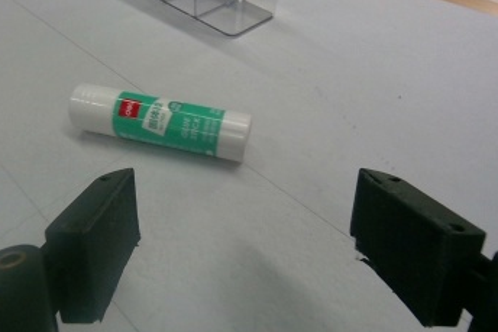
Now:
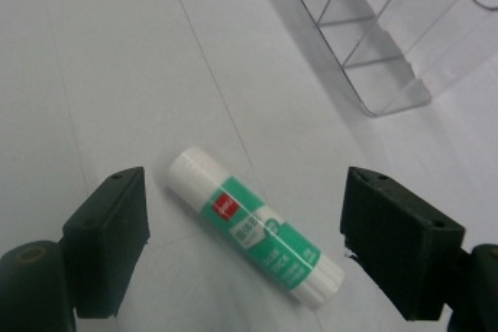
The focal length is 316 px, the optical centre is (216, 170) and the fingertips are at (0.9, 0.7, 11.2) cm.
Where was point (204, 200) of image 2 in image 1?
[110, 117]
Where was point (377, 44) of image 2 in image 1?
out of view
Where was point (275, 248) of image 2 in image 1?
[185, 118]
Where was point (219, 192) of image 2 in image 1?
[118, 102]
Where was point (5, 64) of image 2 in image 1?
out of view
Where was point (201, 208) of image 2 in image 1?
[112, 125]
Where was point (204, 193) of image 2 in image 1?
[107, 111]
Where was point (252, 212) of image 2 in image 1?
[152, 103]
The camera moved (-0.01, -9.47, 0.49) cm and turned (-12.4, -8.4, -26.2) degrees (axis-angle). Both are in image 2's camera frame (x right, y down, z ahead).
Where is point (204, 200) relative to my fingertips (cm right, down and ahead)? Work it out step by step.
In image 1: (110, 117)
Lens distortion: small
Without the rotation = (110, 117) rotated by (12.4, 8.4, 26.2) degrees = (203, 14)
Parallax in y = 14 - 200 = -186 px
Pixels from centre = 14 - 170 = -156 px
Depth = (focal length × move down - pixels from centre × move ahead) / parallax = (316 × (-9.47) - (-156) × 0.49) / (-186) = (-2992.52 - (-76.44)) / (-186) = -2916.08 / (-186) = 15.7 cm
Right of the camera = (x - centre x) × depth / focal length = (204 - 216) × 15.7 / 316 = -0.6 cm
Down from the camera = (y - centre y) × depth / focal length = (200 - 170) × 15.7 / 316 = 1.5 cm
Offset = (right, down, depth) - fingertips = (-0.6, 1.5, 15.7) - (0.9, 0.7, 11.2) = (-1.5, 0.8, 4.5) cm
Would closing now pinch that exact spot? no
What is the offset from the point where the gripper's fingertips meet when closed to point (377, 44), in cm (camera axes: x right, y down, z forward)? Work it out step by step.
In image 1: out of view, so can't triangulate
Depth ≈ 19.5 cm
Right of the camera = (x - centre x) × depth / focal length = (377 - 216) × 19.5 / 316 = 9.9 cm
Down from the camera = (y - centre y) × depth / focal length = (44 - 170) × 19.5 / 316 = -7.8 cm
Offset = (right, down, depth) - fingertips = (9.9, -7.8, 19.5) - (0.9, 0.7, 11.2) = (9.0, -8.5, 8.3) cm
Would closing now pinch that exact spot? no
